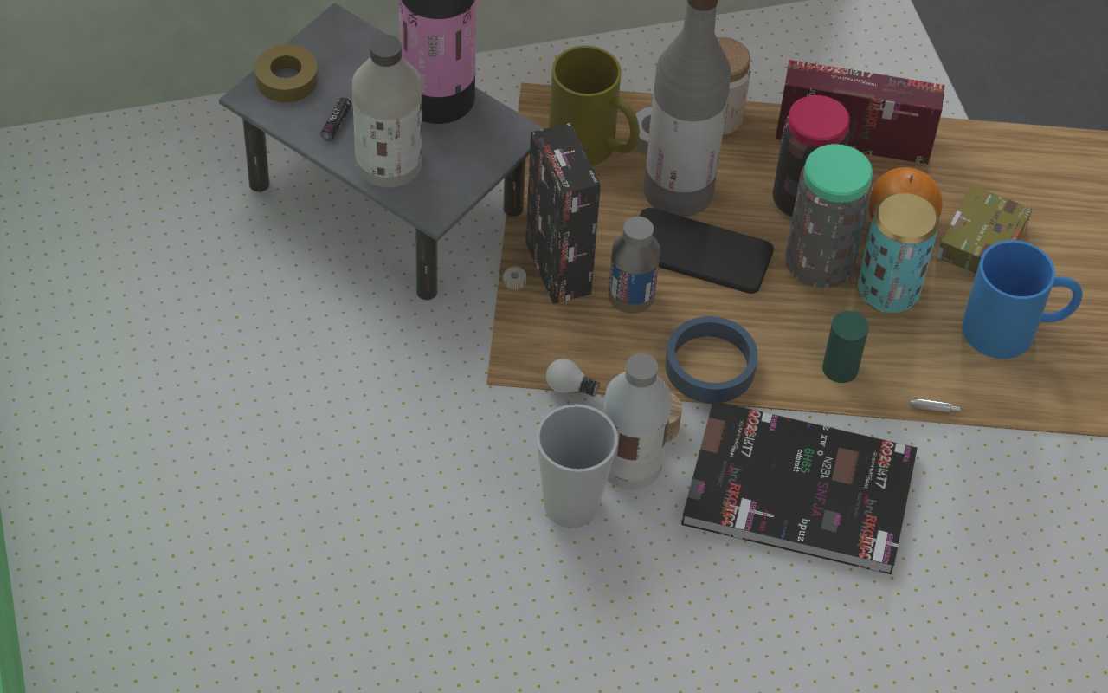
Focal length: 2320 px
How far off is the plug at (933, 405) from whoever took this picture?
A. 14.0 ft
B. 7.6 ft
B
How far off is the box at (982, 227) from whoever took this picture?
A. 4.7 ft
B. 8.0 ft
B
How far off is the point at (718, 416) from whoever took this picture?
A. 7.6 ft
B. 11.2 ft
A
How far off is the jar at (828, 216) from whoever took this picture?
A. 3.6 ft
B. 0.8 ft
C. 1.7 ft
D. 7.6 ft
D
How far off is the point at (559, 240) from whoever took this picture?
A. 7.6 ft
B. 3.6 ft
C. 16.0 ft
A
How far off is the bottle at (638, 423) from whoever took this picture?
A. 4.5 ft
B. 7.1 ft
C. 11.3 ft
B
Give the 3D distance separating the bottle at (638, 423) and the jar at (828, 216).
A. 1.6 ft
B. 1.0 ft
B
